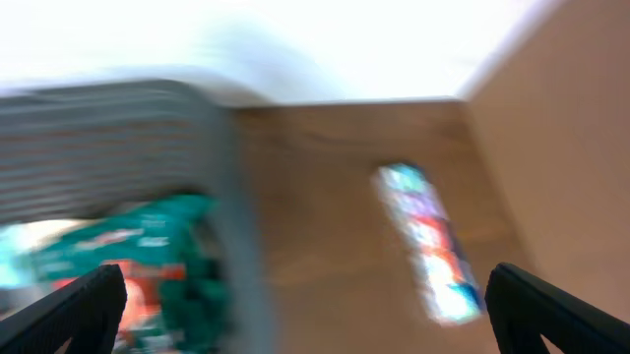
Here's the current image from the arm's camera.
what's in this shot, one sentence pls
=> A blurry wrist-cam view of a grey bin holding a crumpled green packet, next to a brown surface with a small colourful item lying on it, with dark gripper tips at the bottom corners.
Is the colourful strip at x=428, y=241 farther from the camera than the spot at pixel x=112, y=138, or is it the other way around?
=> The colourful strip at x=428, y=241.
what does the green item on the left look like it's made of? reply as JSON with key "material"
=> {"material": "flexible plastic film"}
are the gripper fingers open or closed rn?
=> open
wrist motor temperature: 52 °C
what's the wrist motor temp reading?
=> 52 °C
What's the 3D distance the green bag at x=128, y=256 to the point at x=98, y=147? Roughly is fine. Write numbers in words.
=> Twelve centimetres.
